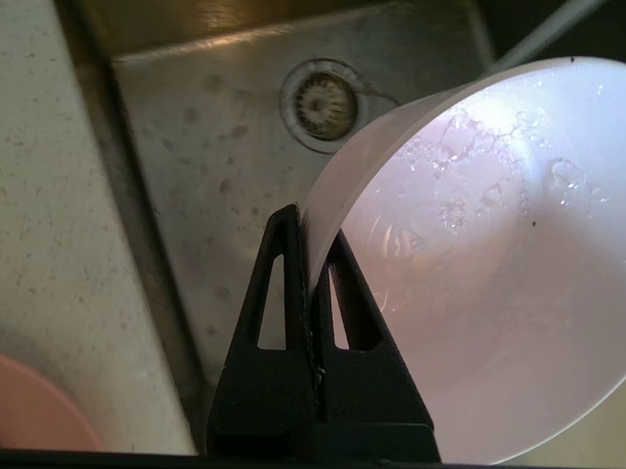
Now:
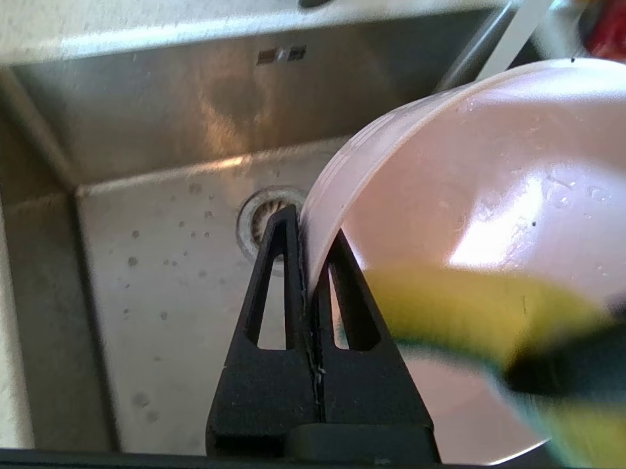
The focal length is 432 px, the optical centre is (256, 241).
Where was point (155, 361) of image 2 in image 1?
[206, 240]
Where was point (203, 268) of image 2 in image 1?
[247, 149]
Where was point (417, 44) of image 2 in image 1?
out of view
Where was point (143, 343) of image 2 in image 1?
[193, 224]
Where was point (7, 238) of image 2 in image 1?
[93, 123]
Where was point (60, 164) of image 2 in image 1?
[96, 31]
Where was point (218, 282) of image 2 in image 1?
[263, 163]
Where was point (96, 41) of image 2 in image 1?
out of view
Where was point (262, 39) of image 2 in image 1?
out of view
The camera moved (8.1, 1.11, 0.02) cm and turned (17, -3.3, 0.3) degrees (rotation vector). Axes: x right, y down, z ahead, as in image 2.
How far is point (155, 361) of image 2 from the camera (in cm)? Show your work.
In image 1: (206, 240)
Lens distortion: small
Corrected for the turn = (206, 240) rotated by (-17, 3.3, -0.3) degrees = (230, 372)
Shift in x = 230 − 155 = 75 px
Pixels from centre = 230 − 256 = -26 px
Depth = (focal length × move right − pixels from centre × move ahead) / shift = (432 × 8.1 − (-26) × 0.02) / 75 = (3499.2 − (-0.52)) / 75 = 3499.72 / 75 = 46.7 cm
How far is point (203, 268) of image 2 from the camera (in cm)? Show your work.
In image 1: (247, 149)
Lens distortion: small
Corrected for the turn = (247, 149) rotated by (-17, 3.3, -0.3) degrees = (272, 279)
Shift in x = 272 − 203 = 69 px
Pixels from centre = 272 − 256 = 16 px
Depth = (focal length × move right − pixels from centre × move ahead) / shift = (432 × 8.1 − 16 × 0.02) / 69 = (3499.2 − 0.32) / 69 = 3498.88 / 69 = 50.7 cm
